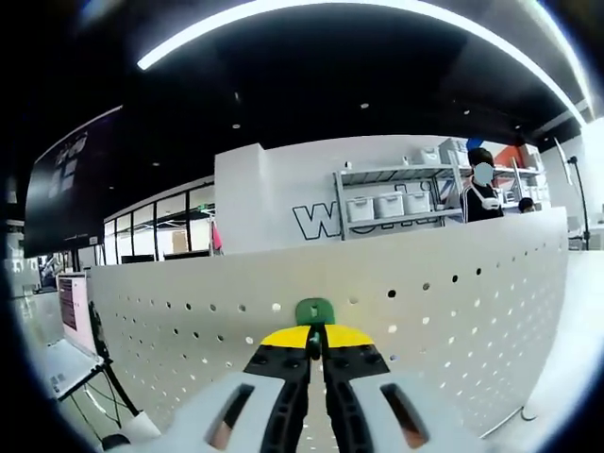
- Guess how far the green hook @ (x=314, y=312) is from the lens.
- I'd say 4.6 in.
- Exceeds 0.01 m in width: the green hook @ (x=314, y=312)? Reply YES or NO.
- YES
